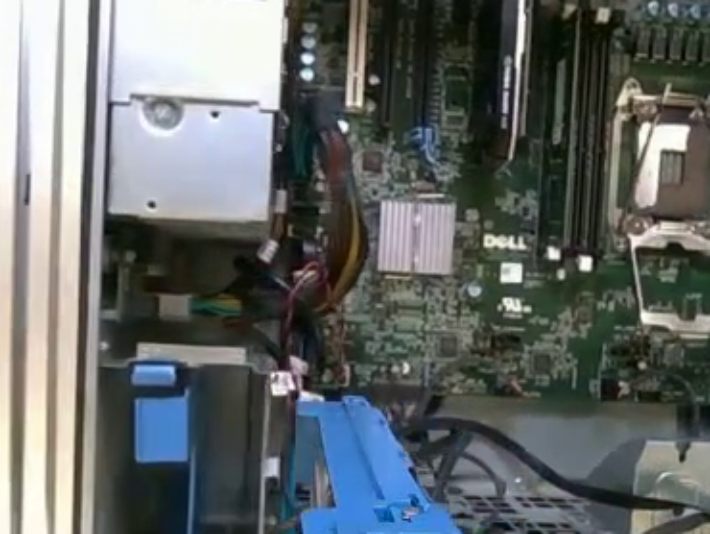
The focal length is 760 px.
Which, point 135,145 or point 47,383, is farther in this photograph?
point 47,383

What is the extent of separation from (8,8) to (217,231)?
22.6cm

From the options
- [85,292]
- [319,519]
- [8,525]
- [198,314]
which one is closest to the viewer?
[319,519]

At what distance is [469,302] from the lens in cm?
46.7

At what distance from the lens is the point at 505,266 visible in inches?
18.50

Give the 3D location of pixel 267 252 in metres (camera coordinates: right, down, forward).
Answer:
(-0.050, -0.008, 0.438)

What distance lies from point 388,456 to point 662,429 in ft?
1.263

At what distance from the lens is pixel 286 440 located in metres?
0.385

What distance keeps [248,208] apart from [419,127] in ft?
0.578

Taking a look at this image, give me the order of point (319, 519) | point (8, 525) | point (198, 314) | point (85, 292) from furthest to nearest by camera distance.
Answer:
point (8, 525)
point (198, 314)
point (85, 292)
point (319, 519)

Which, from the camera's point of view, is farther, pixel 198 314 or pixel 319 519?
pixel 198 314

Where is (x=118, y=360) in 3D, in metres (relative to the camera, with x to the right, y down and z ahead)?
(-0.097, 0.038, 0.305)

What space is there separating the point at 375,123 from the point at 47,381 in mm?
249

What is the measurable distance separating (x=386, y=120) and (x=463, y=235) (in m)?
0.082

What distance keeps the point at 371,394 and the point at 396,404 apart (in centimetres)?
1.6

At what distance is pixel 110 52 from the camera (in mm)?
298

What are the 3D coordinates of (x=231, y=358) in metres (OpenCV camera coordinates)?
(-0.051, 0.037, 0.308)

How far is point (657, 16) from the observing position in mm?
484

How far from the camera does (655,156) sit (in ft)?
1.574

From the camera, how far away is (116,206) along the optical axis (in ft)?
0.980

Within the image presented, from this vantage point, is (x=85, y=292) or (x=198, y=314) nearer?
(x=85, y=292)

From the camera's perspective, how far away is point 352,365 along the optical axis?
1.501ft

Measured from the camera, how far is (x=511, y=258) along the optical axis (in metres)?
0.471
